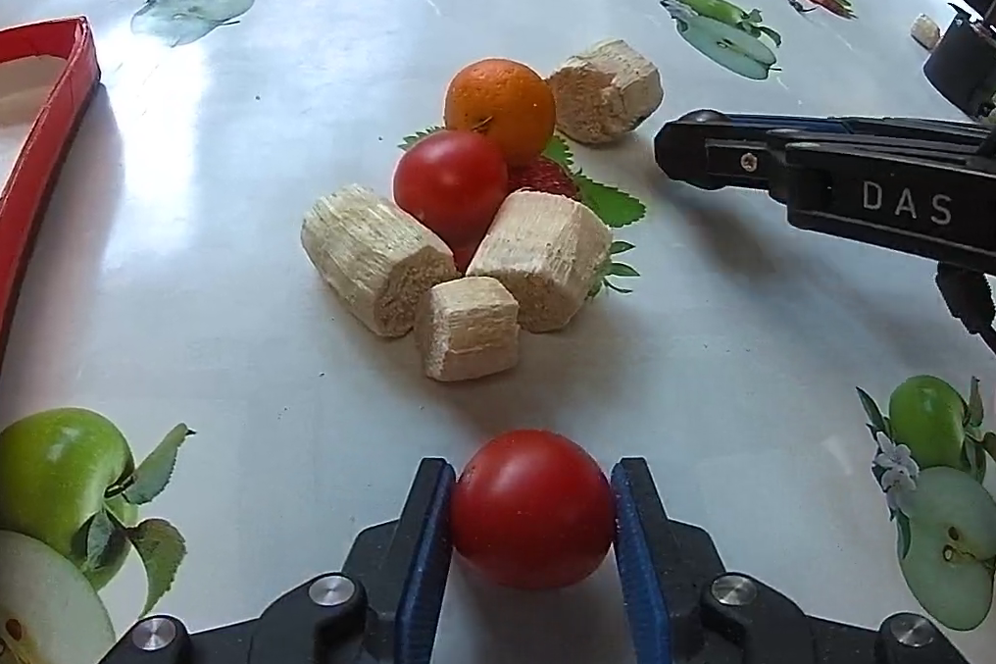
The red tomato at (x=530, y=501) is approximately 3.1 cm in width.
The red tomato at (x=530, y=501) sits 10.5 cm from the camera.
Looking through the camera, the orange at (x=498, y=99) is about 17.1 cm away.
